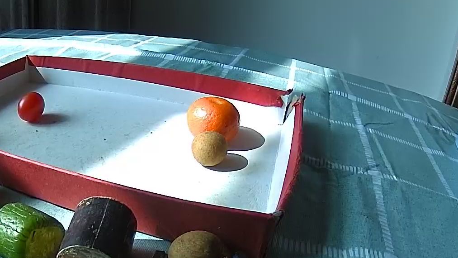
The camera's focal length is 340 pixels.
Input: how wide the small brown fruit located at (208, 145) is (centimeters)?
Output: 2.6 centimeters or so.
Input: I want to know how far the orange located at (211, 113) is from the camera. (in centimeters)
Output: I'd say 26.1 centimeters.
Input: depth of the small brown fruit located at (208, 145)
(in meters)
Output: Maybe 0.241 meters.
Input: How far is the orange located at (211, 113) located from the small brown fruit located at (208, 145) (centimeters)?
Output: ~3.4 centimeters
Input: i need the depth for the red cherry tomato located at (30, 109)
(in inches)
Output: 10.8 inches from the camera.
